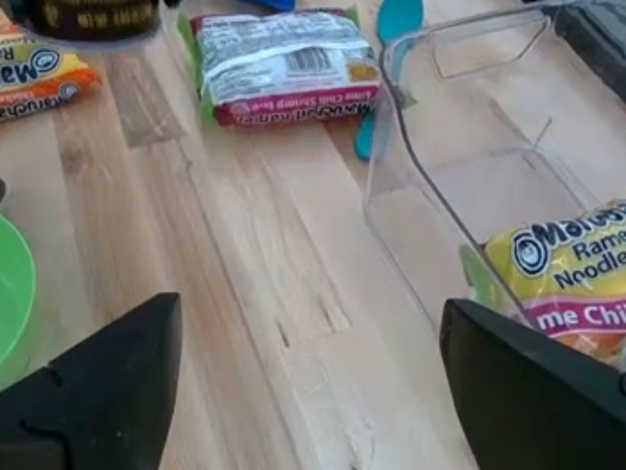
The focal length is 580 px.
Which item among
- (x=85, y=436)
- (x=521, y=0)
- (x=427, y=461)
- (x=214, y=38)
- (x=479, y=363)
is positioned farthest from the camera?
(x=521, y=0)

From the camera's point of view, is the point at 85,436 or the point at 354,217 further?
the point at 354,217

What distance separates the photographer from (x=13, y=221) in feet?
1.094

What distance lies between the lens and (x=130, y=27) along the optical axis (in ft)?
0.613

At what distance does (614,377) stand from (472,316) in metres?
0.024

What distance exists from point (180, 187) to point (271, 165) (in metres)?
0.061

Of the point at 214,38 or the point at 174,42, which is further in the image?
the point at 174,42

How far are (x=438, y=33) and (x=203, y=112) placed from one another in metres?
0.161

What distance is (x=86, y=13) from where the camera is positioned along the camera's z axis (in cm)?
17.8

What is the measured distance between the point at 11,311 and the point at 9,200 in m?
0.081

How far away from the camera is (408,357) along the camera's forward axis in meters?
0.314

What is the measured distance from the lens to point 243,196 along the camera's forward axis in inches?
14.31

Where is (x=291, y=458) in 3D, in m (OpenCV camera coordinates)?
(-0.011, 0.105, 0.278)

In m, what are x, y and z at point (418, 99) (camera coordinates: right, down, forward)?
(0.076, -0.099, 0.433)

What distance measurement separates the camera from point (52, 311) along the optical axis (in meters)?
0.305

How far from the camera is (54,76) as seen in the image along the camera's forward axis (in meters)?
0.379

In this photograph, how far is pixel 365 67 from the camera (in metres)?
0.391

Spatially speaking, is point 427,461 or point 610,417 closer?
point 610,417

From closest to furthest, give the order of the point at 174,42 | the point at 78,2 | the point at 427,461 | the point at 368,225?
the point at 78,2 < the point at 427,461 < the point at 368,225 < the point at 174,42

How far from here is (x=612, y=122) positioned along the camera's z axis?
439 mm

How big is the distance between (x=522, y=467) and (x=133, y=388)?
0.177 feet

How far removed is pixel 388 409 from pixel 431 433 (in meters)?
0.023

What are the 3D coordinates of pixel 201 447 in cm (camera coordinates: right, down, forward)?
(-5.3, 10.1, 27.5)
